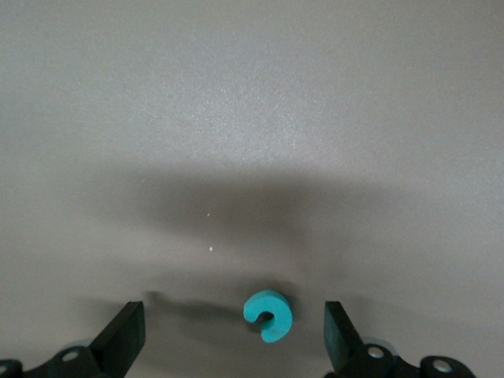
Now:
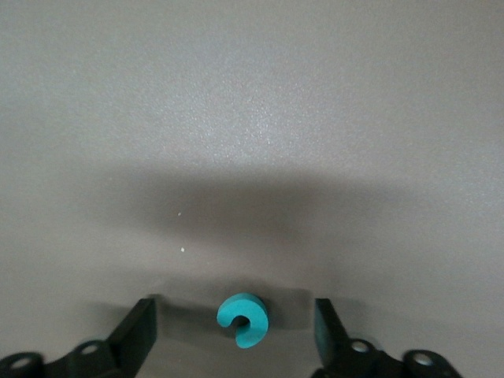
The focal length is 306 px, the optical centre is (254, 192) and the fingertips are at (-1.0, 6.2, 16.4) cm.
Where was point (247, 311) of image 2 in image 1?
[272, 307]
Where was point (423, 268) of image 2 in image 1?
[435, 268]
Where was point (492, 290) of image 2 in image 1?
out of view
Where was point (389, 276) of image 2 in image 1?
[401, 275]
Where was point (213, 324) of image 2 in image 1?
[240, 319]
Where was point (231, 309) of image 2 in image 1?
[257, 305]
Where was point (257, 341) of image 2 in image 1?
[281, 335]
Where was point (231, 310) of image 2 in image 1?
[257, 306]
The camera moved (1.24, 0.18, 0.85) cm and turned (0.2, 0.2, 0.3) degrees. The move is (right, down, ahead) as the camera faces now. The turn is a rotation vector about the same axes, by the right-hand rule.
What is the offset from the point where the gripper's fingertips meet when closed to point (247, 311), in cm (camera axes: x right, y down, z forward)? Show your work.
Match in image 1: (272, 307)
Lens distortion: small
Without the rotation = (272, 307) rotated by (-0.2, -0.2, -0.3) degrees = (272, 308)
Disparity in x = 272 − 247 = 25 px
Pixels from centre = 272 − 254 = 18 px
Depth = (focal length × move right − pixels from centre × move ahead) ÷ disparity = (306 × 1.24 − 18 × 0.85) ÷ 25 = (379.44 − 15.3) ÷ 25 = 364.14 ÷ 25 = 14.6 cm
Right of the camera = (x − centre x) × depth ÷ focal length = (247 − 254) × 14.6 ÷ 306 = -0.3 cm
Down from the camera = (y − centre y) × depth ÷ focal length = (311 − 192) × 14.6 ÷ 306 = 5.7 cm
Offset = (right, down, depth) − fingertips = (-0.3, 5.7, 14.6) − (-1.0, 6.2, 16.4) = (0.7, -0.5, -1.8) cm
Would closing now pinch that exact spot? yes
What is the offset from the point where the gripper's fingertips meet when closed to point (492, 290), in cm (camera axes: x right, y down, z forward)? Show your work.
Match in image 1: out of view, so can't triangulate
Depth by eye ≈ 15.3 cm
Right of the camera = (x − centre x) × depth ÷ focal length = (492 − 254) × 15.3 ÷ 306 = 11.9 cm
Down from the camera = (y − centre y) × depth ÷ focal length = (290 − 192) × 15.3 ÷ 306 = 4.9 cm
Offset = (right, down, depth) − fingertips = (11.9, 4.9, 15.3) − (-1.0, 6.2, 16.4) = (12.9, -1.3, -1.1) cm
Would closing now pinch that exact spot? no
